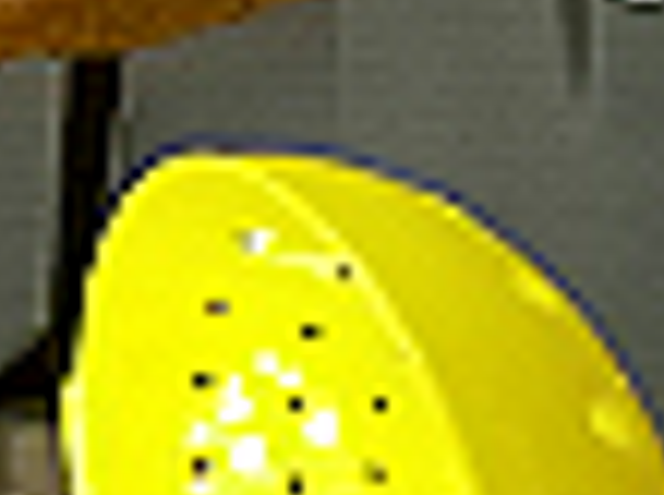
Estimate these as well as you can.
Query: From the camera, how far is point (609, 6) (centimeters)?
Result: Approximately 50.1 cm.
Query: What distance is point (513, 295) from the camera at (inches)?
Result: It's 6.8 in away.
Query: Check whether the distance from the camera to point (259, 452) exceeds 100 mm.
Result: Yes.
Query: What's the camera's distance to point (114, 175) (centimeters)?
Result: Around 70.6 cm.
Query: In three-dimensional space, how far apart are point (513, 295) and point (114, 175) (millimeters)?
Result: About 559 mm, straight-line.
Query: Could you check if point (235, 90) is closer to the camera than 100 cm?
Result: Yes.
